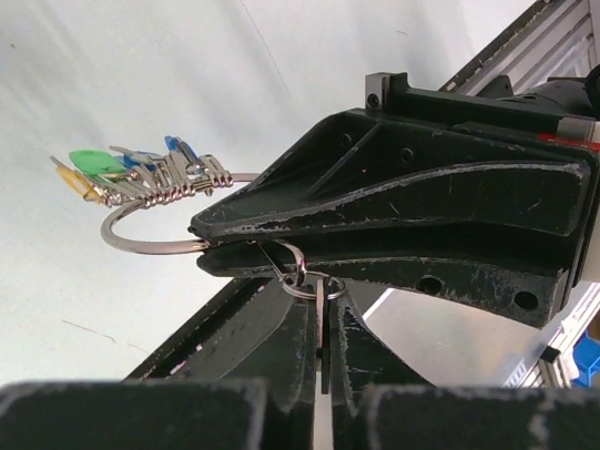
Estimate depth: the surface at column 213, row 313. 435 mm.
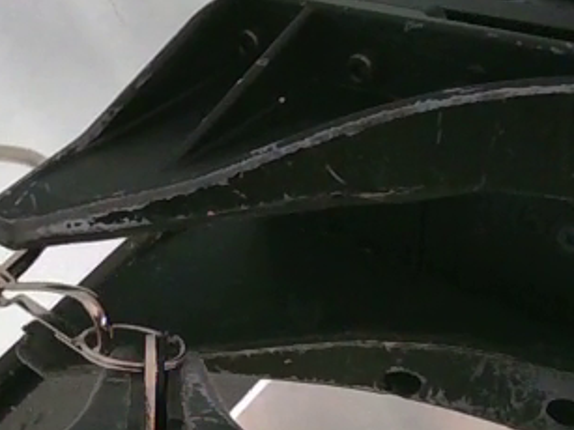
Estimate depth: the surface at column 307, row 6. 169 mm.
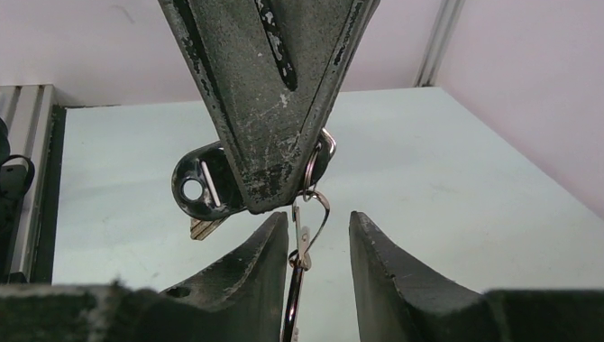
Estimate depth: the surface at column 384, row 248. 102 mm.
